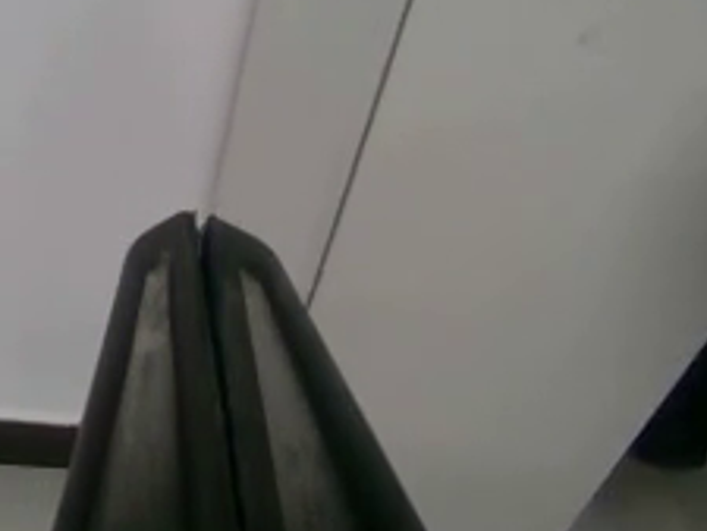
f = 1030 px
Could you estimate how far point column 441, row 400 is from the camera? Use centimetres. Somewhere near 46.4 cm.
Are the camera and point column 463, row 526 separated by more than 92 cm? no
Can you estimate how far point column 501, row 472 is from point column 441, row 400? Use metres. Roughly 0.073 m.
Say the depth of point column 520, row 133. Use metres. That's 0.366 m.
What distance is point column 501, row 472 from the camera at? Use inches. Around 20.3 in.
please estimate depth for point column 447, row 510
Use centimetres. Depth: 53.2 cm.
